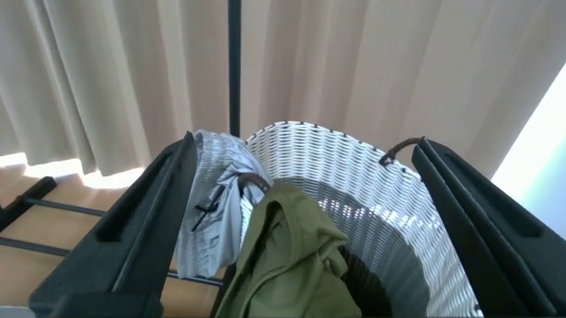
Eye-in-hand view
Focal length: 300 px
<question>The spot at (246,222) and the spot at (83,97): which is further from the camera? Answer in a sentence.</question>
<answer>When the spot at (246,222) and the spot at (83,97) are compared by camera distance, the farther is the spot at (83,97).</answer>
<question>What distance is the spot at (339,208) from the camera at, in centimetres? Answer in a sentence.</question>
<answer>In this image, the depth of the spot at (339,208) is roughly 68.0 centimetres.</answer>
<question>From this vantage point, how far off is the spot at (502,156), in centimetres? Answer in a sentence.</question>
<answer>Looking through the camera, the spot at (502,156) is about 82.1 centimetres away.</answer>
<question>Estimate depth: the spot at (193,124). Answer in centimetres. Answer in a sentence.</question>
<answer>The z-distance from the camera to the spot at (193,124) is 91.4 centimetres.</answer>
